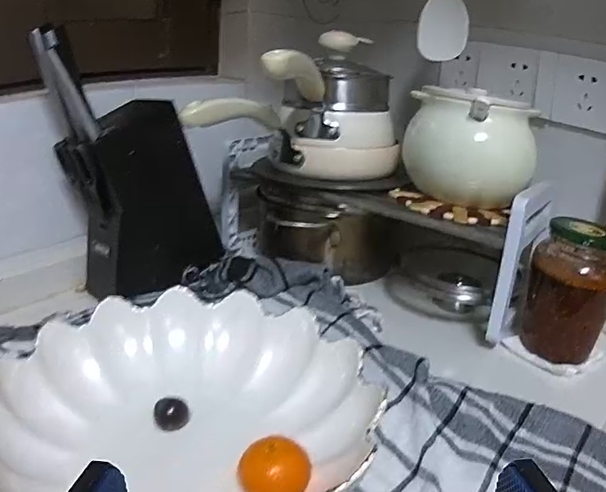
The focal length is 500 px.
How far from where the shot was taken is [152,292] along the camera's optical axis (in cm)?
57.2

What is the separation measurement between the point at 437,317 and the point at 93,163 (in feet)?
1.39

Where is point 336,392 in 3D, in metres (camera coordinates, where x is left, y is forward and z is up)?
(-0.025, 0.367, -0.110)

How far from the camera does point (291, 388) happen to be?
0.40m

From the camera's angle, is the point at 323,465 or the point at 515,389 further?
the point at 515,389

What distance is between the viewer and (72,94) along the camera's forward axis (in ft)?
1.46

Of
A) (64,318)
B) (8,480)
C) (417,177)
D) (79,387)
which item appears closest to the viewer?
(8,480)

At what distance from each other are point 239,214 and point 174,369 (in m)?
0.33

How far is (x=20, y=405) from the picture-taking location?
1.054ft

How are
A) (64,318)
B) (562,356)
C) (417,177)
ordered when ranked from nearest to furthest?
(562,356)
(64,318)
(417,177)

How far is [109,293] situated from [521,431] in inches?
18.04

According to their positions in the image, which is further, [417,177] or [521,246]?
[417,177]

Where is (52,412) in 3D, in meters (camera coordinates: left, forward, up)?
(0.198, 0.345, -0.124)

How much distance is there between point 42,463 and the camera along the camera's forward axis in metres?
0.30

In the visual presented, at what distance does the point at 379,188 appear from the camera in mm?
600

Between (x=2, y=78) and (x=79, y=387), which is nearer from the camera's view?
(x=79, y=387)

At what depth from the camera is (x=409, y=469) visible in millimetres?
342

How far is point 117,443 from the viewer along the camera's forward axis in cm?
34.2

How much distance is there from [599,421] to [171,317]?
0.41m

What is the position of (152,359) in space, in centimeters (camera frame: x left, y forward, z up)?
(13.3, 42.0, -9.7)

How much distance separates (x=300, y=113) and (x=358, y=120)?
0.07m

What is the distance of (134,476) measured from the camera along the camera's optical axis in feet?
1.02

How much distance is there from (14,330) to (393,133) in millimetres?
516
